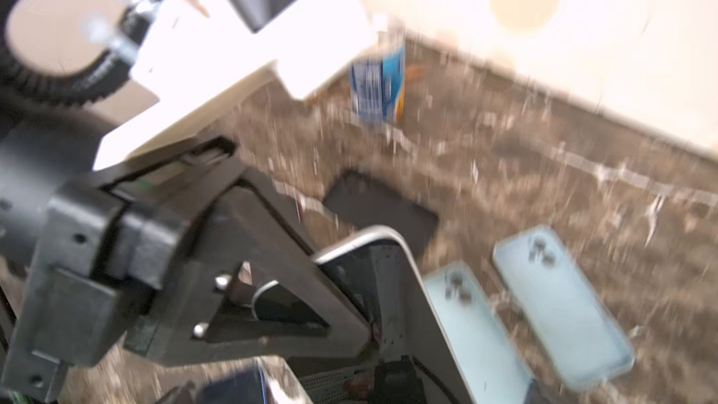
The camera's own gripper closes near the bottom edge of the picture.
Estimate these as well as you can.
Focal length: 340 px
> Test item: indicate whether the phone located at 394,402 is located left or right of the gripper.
Right, as far as I can tell.
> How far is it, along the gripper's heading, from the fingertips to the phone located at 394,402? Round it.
Looks like 4cm.
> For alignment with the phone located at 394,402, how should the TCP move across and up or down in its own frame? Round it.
Move the gripper 2cm right and 6cm down.
